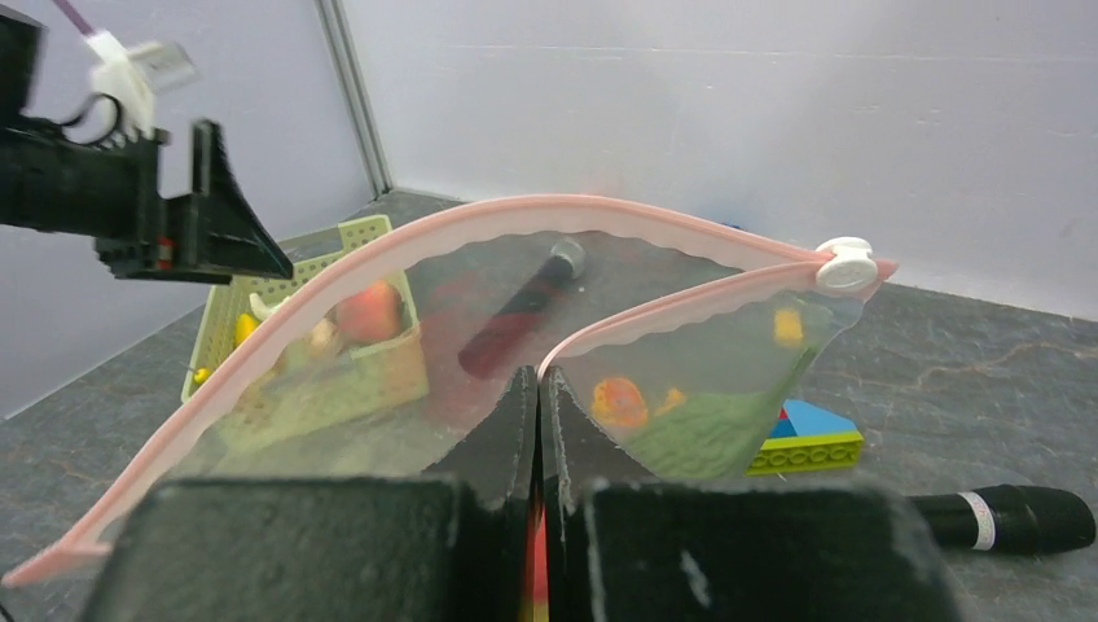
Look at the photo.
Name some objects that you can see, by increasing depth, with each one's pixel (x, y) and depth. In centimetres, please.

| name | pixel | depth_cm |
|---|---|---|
| black microphone | [1005, 518] | 36.2 |
| blue toy block | [807, 419] | 45.3 |

